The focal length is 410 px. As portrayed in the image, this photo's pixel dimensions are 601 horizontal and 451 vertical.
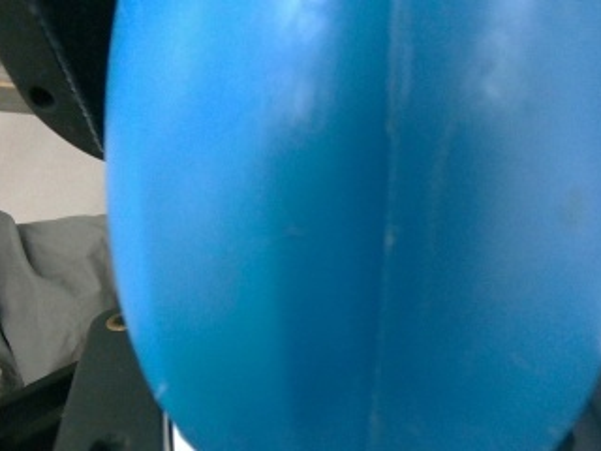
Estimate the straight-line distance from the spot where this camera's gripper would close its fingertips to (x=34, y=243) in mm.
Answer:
391

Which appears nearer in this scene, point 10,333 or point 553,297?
point 553,297

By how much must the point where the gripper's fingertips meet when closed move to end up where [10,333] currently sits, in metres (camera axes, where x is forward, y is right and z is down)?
(0.238, -0.262, 0.089)

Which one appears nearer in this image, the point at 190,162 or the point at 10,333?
the point at 190,162

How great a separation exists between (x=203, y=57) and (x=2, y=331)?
1.359 feet

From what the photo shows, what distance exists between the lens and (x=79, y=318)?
35.3cm

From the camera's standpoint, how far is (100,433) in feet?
0.192

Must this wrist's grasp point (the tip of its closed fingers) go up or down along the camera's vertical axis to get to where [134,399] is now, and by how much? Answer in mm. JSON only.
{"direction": "down", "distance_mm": 22}

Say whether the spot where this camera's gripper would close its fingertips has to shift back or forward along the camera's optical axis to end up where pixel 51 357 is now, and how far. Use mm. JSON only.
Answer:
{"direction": "forward", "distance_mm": 225}

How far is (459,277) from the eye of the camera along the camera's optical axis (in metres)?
0.051

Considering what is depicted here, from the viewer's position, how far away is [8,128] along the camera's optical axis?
1.245 metres

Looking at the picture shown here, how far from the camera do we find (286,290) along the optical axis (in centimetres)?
5.1

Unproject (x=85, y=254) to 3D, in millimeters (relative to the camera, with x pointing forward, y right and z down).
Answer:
(388, -208, 28)

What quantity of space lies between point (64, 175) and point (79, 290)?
0.922 m

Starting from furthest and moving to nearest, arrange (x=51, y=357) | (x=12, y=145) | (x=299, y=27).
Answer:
(x=12, y=145) → (x=51, y=357) → (x=299, y=27)

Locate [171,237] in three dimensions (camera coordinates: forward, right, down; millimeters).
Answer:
(53, -17, 2)

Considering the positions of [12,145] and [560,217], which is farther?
[12,145]

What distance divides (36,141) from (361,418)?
1.439 meters

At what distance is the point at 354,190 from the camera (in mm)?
47

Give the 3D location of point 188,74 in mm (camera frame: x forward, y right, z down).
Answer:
(48, -13, -18)

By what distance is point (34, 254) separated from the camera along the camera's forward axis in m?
0.385

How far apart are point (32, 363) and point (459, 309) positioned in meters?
0.393

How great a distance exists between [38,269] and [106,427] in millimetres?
378

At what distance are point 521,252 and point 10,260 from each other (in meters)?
0.444

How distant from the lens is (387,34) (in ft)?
0.143

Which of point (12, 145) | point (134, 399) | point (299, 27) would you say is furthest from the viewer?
point (12, 145)

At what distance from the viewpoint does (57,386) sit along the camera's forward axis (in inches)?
2.83
